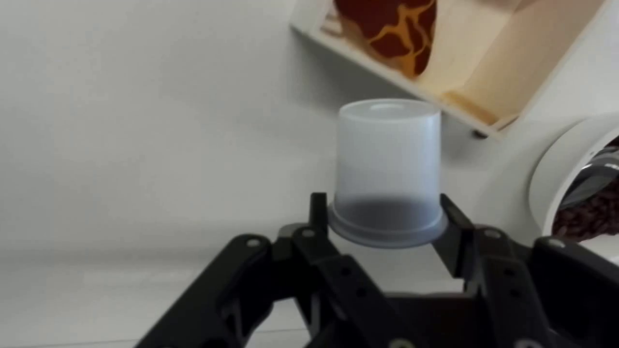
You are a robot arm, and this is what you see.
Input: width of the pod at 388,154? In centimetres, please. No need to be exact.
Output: 4 cm.
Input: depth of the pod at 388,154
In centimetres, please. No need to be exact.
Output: 14 cm.
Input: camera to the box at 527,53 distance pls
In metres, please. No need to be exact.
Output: 0.21 m.
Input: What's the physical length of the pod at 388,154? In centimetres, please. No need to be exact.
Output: 6 cm.
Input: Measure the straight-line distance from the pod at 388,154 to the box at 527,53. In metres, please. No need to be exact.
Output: 0.13 m.
